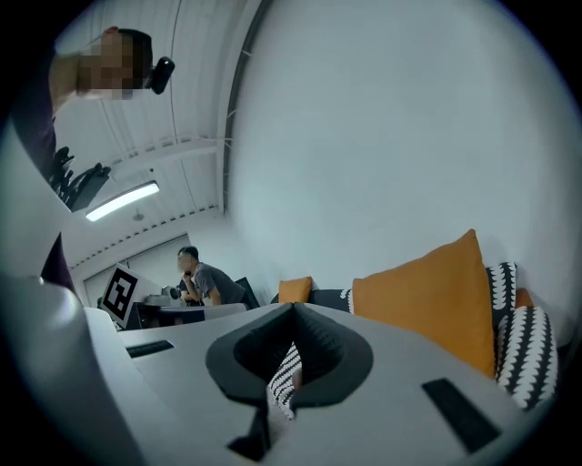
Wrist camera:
Input: What is the distance between the camera and the point at (276, 216)?
Output: about 123.5 centimetres
Input: How far away from the viewer does the point at (310, 131) sit?
Output: about 63.0 centimetres
Input: How far is the point at (326, 195) from me, looking through this camera?
Output: about 70.6 centimetres
Input: From where this photo was taken, how far away is the point at (184, 170)?
Output: about 177.6 centimetres
Input: Does the point at (230, 258) fall at a range of less than 150 centimetres from the camera? (yes/no)
Output: no
Input: Distance of the point at (230, 258) relative to the point at (310, 131)?
Output: about 305.6 centimetres
Input: How far away from the viewer does the point at (309, 288) sit?
Output: about 110.5 centimetres
